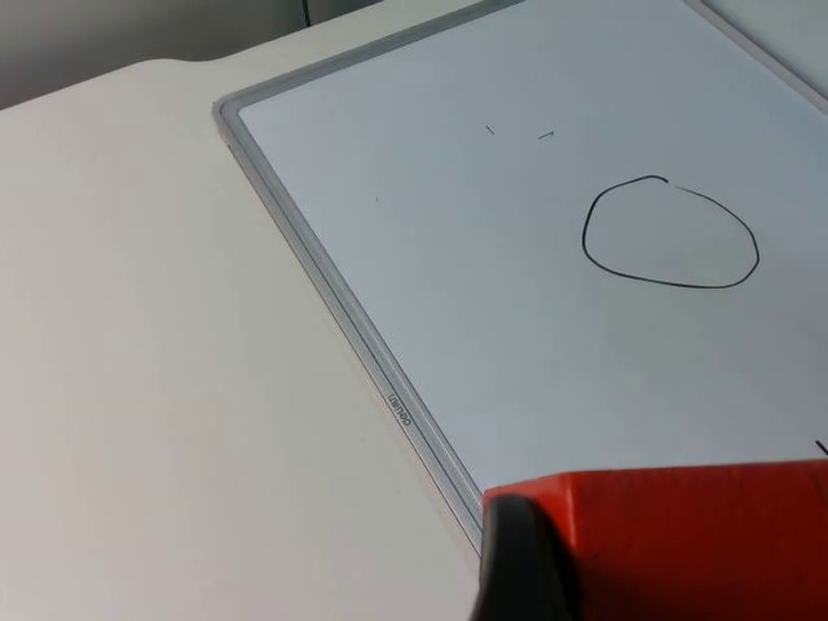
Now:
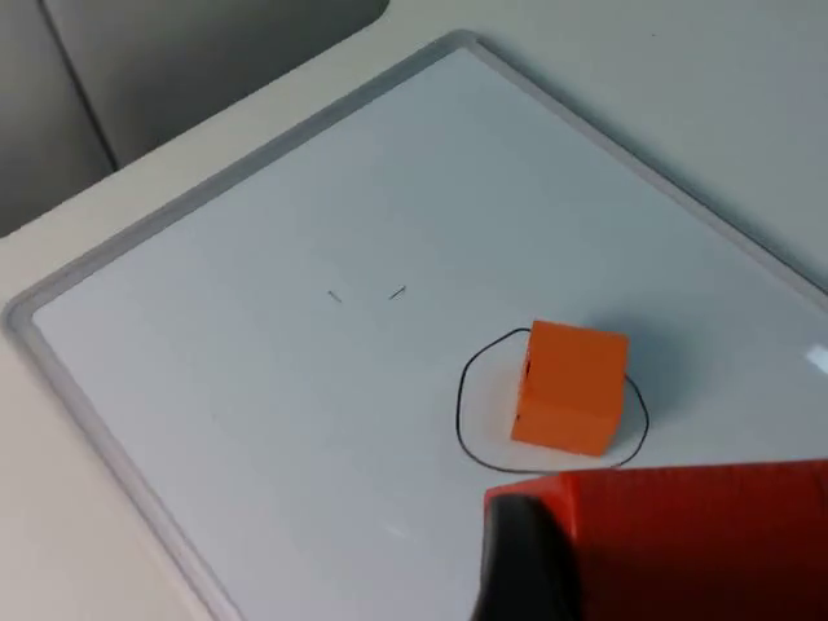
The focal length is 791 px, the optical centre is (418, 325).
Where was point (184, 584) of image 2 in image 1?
[334, 313]
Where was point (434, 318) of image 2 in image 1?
[575, 159]
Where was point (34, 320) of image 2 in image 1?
[240, 114]
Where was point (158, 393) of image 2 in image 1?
[332, 179]
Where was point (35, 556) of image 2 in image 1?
[218, 275]
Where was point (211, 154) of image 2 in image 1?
[401, 17]
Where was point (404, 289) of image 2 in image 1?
[552, 134]
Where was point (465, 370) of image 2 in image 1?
[596, 199]
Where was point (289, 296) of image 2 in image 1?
[450, 126]
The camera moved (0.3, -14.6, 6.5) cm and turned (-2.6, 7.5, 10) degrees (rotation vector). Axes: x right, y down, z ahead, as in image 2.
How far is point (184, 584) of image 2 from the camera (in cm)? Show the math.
Same point in image 1: (334, 313)
Lens distortion: small
Corrected for the turn = (334, 313) rotated by (2.6, -7.5, -10) degrees = (224, 301)
Disparity in y = 301 - 584 = -283 px
Pixels from centre = 301 - 325 = -24 px
Depth = (focal length × move down - pixels from centre × move ahead) / disparity = (791 × (-14.6) - (-24) × 6.5) / (-283) = (-11548.6 - (-156)) / (-283) = -11392.6 / (-283) = 40.3 cm
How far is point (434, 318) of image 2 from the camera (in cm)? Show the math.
Same point in image 1: (575, 159)
Lens distortion: small
Corrected for the turn = (575, 159) rotated by (2.6, -7.5, -10) degrees = (437, 108)
Disparity in y = 108 - 318 = -210 px
Pixels from centre = 108 - 325 = -217 px
Depth = (focal length × move down - pixels from centre × move ahead) / disparity = (791 × (-14.6) - (-217) × 6.5) / (-210) = (-11548.6 - (-1410.5)) / (-210) = -10138.1 / (-210) = 48.3 cm
